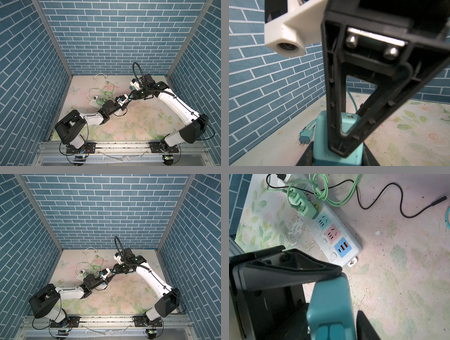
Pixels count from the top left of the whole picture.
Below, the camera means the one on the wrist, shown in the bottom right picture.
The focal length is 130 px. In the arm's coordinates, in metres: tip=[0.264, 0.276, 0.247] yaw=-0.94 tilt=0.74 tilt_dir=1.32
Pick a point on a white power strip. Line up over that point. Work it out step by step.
White power strip: at (356, 251)
Spot straight below the gripper: (380, 273)
Gap right in the picture ≈ -0.044 m
Gap up in the picture ≈ 0.047 m
Picture right, in the arm's axes = (cos(yaw), sin(yaw)) = (cos(-0.94), sin(-0.94)) = (0.590, -0.808)
Picture up, in the arm's axes = (-sin(yaw), cos(yaw)) = (0.808, 0.590)
Move = gap right × picture right + gap up × picture up = -0.044 × (0.590, -0.808) + 0.047 × (0.808, 0.590) = (0.012, 0.063) m
Goal = tip + move = (0.264, 0.276) + (0.012, 0.063) = (0.276, 0.339) m
Distance to move = √(0.012² + 0.063²) = 0.064 m
Lined up before the move (within 0.02 m)? 0.064 ≥ 0.02, so no
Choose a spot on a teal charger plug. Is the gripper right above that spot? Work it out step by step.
Teal charger plug: at (329, 298)
Spot straight below the gripper: (380, 273)
Gap right in the picture ≈ 0.009 m (measured in the arm's xy plane; from this camera angle, the point appears left of the landing spot)
Gap up in the picture ≈ 0.019 m (measured in the arm's xy plane; from this camera angle, the point appears below the landing spot)
Picture right, in the arm's axes = (cos(yaw), sin(yaw)) = (cos(-0.94), sin(-0.94)) = (0.590, -0.808)
Picture up, in the arm's axes = (-sin(yaw), cos(yaw)) = (0.808, 0.590)
Move = gap right × picture right + gap up × picture up = 0.009 × (0.590, -0.808) + 0.019 × (0.808, 0.590) = (0.021, 0.004) m
Goal = tip + move = (0.264, 0.276) + (0.021, 0.004) = (0.285, 0.280) m
Distance to move = √(0.021² + 0.004²) = 0.021 m
Lined up (within 0.02 m)? 0.021 ≥ 0.02, so no
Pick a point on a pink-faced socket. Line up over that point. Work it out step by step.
Pink-faced socket: at (332, 234)
Spot straight below the gripper: (380, 273)
Gap right in the picture ≈ -0.104 m
Gap up in the picture ≈ 0.086 m
Picture right, in the arm's axes = (cos(yaw), sin(yaw)) = (cos(-0.94), sin(-0.94)) = (0.590, -0.808)
Picture up, in the arm's axes = (-sin(yaw), cos(yaw)) = (0.808, 0.590)
Move = gap right × picture right + gap up × picture up = -0.104 × (0.590, -0.808) + 0.086 × (0.808, 0.590) = (0.008, 0.135) m
Goal = tip + move = (0.264, 0.276) + (0.008, 0.135) = (0.272, 0.411) m
Distance to move = √(0.008² + 0.135²) = 0.135 m
Lined up before the move (within 0.02 m)? 0.135 ≥ 0.02, so no
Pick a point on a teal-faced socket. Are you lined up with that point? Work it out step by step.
Teal-faced socket: at (323, 220)
Spot straight below the gripper: (380, 273)
Gap right in the picture ≈ -0.130 m
Gap up in the picture ≈ 0.124 m
Picture right, in the arm's axes = (cos(yaw), sin(yaw)) = (cos(-0.94), sin(-0.94)) = (0.590, -0.808)
Picture up, in the arm's axes = (-sin(yaw), cos(yaw)) = (0.808, 0.590)
Move = gap right × picture right + gap up × picture up = -0.130 × (0.590, -0.808) + 0.124 × (0.808, 0.590) = (0.023, 0.178) m
Goal = tip + move = (0.264, 0.276) + (0.023, 0.178) = (0.287, 0.454) m
Distance to move = √(0.023² + 0.178²) = 0.179 m
Lined up (within 0.02 m)? 0.179 ≥ 0.02, so no
